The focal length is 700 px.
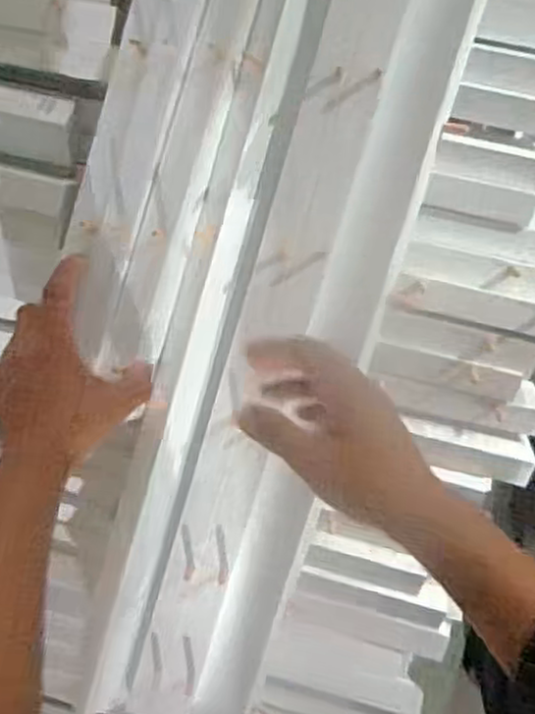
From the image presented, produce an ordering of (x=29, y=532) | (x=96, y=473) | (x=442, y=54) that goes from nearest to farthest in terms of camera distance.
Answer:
1. (x=29, y=532)
2. (x=442, y=54)
3. (x=96, y=473)

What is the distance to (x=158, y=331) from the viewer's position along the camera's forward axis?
506mm

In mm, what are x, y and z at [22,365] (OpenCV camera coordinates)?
(-157, 6, 438)

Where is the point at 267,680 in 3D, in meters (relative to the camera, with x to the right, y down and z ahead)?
(-0.002, 0.264, 0.602)

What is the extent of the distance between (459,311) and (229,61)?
0.828 ft

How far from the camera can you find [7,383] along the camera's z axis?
0.439 meters

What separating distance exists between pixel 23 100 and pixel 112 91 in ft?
0.246

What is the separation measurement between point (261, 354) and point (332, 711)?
0.357m

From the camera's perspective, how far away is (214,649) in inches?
22.50

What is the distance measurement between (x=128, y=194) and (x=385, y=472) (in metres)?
0.250

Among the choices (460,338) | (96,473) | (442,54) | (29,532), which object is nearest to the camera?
(29,532)

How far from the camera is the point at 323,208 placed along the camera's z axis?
49.9 centimetres

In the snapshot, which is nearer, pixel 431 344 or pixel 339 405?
pixel 339 405

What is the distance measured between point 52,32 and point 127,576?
412mm

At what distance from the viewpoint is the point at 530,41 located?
0.569 meters

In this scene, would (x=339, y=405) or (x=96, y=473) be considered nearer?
(x=339, y=405)

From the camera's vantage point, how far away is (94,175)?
0.479m

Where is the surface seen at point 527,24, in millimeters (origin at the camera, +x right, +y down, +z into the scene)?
(205, -265, 563)

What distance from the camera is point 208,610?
1.847ft

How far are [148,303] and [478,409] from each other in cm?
27.8

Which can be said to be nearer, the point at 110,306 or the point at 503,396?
the point at 110,306

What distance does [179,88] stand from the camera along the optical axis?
0.470 m

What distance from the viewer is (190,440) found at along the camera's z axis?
54.8 centimetres
